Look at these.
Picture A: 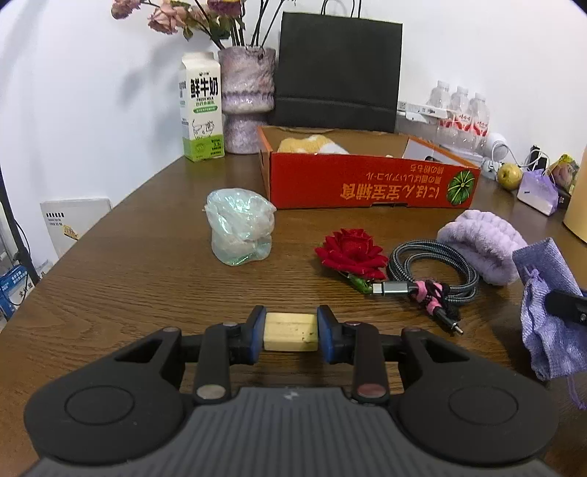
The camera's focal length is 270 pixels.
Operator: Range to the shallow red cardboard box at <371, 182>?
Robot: 323 millimetres.
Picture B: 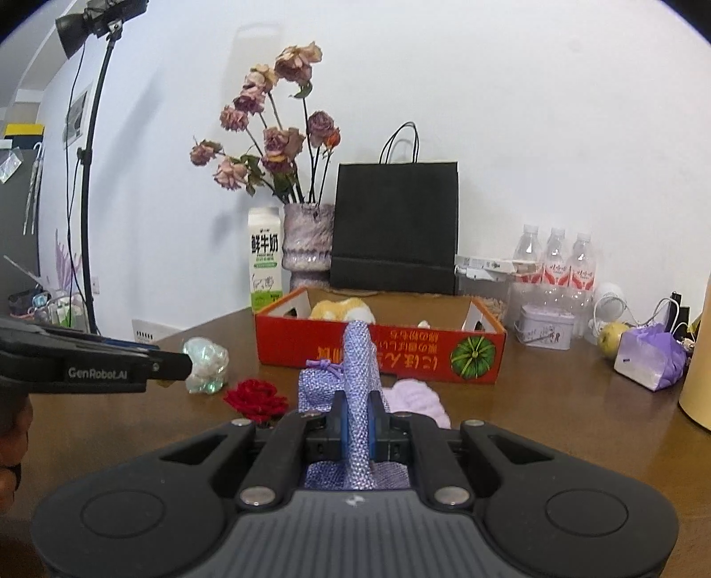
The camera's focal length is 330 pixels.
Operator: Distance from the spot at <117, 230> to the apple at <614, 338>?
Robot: 1657 millimetres.
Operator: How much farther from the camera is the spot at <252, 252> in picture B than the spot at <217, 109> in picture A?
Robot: 182 millimetres.
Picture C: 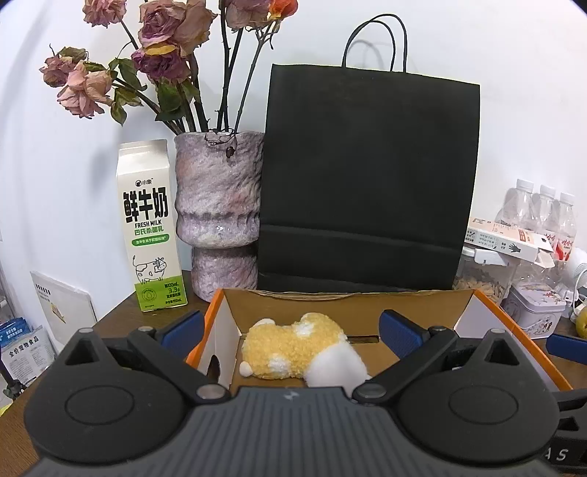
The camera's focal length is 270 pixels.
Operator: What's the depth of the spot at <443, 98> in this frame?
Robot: 236 millimetres.
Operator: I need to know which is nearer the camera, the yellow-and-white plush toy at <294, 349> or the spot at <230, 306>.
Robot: The yellow-and-white plush toy at <294, 349>.
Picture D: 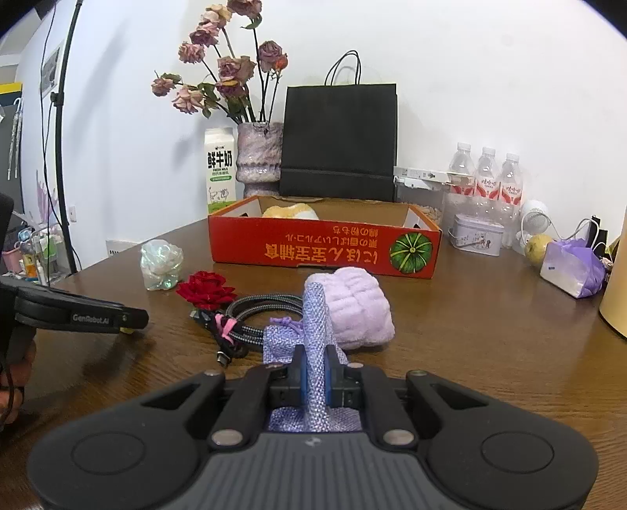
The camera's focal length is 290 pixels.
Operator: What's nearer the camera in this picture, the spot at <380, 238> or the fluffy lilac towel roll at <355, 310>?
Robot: The fluffy lilac towel roll at <355, 310>.
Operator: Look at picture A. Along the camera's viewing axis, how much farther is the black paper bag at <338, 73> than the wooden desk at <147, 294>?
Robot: 273 millimetres.
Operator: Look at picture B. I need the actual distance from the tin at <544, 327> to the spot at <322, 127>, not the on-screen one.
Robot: 548 millimetres.
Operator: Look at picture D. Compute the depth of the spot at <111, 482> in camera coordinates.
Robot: 33 millimetres.
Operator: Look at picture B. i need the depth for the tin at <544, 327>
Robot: 527 millimetres.
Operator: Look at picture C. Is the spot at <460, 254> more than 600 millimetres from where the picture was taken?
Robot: No.
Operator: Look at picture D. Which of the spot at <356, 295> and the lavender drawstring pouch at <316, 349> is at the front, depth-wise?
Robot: The lavender drawstring pouch at <316, 349>.
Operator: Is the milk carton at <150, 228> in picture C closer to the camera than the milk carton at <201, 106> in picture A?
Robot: Yes.
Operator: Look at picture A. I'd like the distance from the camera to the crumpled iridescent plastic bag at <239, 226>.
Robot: 214 millimetres.
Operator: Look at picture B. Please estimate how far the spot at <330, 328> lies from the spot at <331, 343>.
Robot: 18 millimetres.
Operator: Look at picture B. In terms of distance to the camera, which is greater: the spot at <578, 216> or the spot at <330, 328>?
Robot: The spot at <578, 216>.
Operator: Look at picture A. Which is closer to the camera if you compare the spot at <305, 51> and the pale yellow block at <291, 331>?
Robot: The pale yellow block at <291, 331>.
